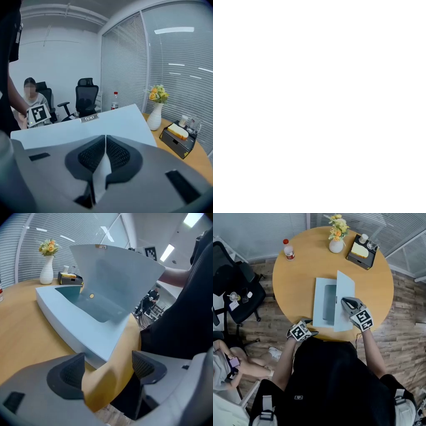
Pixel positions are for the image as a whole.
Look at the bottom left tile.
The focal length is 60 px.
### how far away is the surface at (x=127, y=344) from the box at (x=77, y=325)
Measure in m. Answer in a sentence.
The box at (x=77, y=325) and the surface at (x=127, y=344) sit about 0.175 m from each other.

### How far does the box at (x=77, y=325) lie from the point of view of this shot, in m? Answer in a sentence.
The camera's distance to the box at (x=77, y=325) comes out to 0.097 m.

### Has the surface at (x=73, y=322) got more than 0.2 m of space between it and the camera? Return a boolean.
false

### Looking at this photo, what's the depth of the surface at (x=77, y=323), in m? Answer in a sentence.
The distance between the lens and the surface at (x=77, y=323) is 0.098 m.

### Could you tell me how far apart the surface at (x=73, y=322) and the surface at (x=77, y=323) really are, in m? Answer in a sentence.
The surface at (x=73, y=322) and the surface at (x=77, y=323) are 0.007 m apart.

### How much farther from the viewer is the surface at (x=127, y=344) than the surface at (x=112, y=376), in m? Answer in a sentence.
Relative to the surface at (x=112, y=376), the surface at (x=127, y=344) is further back by 0.092 m.

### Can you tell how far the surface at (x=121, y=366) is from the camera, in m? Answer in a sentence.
The distance between the lens and the surface at (x=121, y=366) is 0.134 m.

